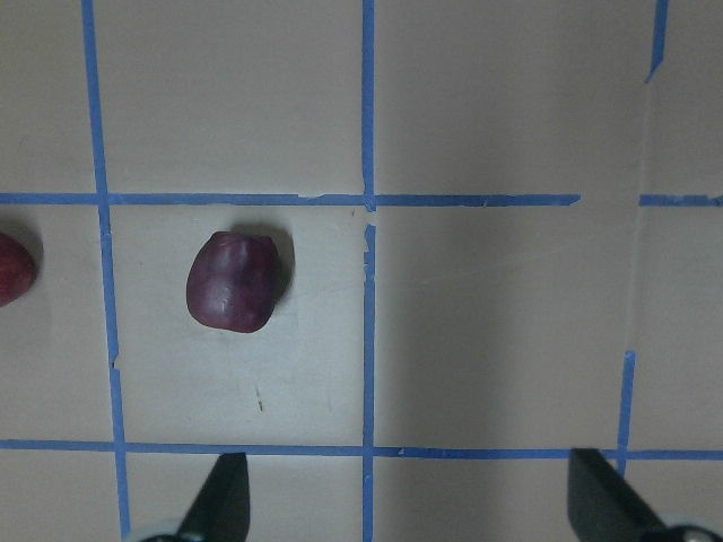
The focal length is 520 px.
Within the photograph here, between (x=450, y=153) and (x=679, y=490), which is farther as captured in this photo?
(x=679, y=490)

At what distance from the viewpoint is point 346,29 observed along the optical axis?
1.431 feet

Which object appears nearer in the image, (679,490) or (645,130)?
(645,130)

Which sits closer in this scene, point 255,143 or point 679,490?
point 255,143

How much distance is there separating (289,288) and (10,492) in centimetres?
35.1

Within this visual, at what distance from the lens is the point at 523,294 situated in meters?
0.470

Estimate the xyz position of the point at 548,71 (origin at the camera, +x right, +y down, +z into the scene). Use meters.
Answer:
(0.153, -0.167, 0.439)

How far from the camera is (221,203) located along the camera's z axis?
1.523 feet

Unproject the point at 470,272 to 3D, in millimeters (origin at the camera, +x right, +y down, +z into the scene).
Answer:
(93, 2, 468)

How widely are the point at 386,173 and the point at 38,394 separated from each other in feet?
1.277

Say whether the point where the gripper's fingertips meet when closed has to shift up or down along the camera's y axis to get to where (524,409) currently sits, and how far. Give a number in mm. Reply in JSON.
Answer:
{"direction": "down", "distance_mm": 72}

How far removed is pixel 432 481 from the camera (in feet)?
1.646

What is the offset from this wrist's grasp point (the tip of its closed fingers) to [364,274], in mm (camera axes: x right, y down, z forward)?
(-14, -54, 311)

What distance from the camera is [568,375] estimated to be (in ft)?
1.581

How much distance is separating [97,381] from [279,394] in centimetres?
17.2

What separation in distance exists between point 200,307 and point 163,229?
91mm

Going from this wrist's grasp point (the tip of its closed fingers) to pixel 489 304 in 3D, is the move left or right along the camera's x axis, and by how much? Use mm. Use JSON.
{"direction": "right", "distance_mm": 99}

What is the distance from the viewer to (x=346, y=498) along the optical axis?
1.662 feet

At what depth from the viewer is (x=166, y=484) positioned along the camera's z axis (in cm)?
50.9

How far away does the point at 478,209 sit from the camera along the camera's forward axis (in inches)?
18.06

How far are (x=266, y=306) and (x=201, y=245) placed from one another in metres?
0.087

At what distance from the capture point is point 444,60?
1.440 feet

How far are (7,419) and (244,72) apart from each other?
399 millimetres

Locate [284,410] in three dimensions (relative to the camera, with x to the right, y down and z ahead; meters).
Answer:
(-0.078, 0.133, 0.494)

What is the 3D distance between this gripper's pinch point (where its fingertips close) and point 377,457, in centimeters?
36.0
